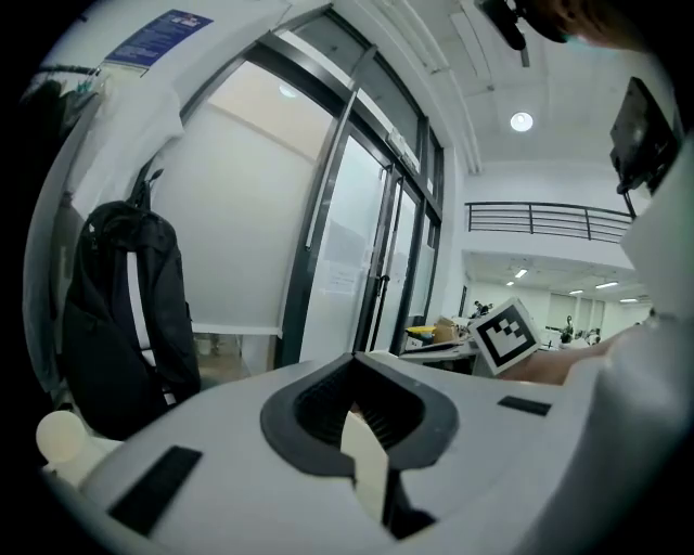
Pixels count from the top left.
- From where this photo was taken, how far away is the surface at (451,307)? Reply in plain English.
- The camera is separated from the surface at (451,307) by 320.5 cm.
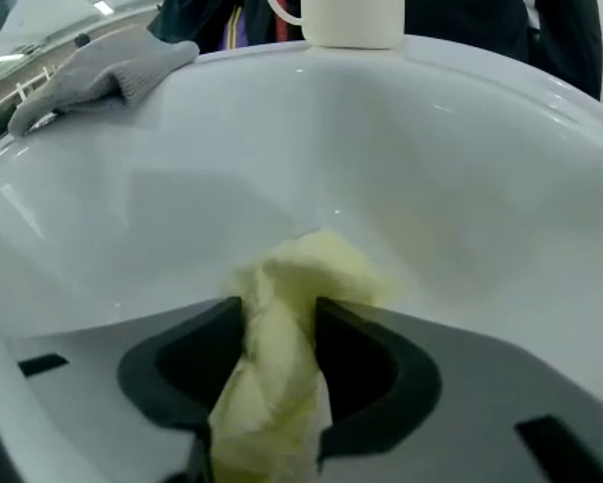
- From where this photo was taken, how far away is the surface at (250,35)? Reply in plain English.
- The camera is separated from the surface at (250,35) by 35.9 cm.
